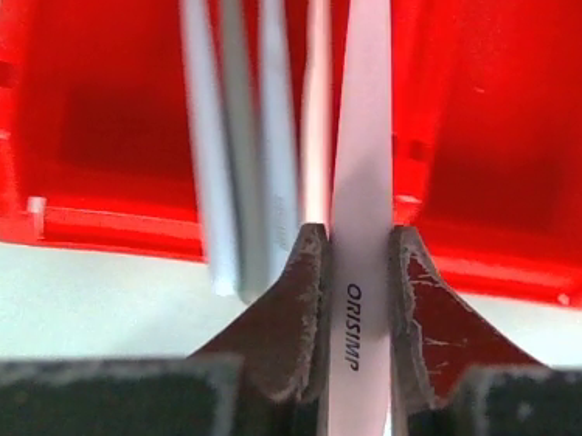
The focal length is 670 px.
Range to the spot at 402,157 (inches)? 8.2 inches
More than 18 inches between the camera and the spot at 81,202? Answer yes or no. No
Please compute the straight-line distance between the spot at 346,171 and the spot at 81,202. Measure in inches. 4.4 inches
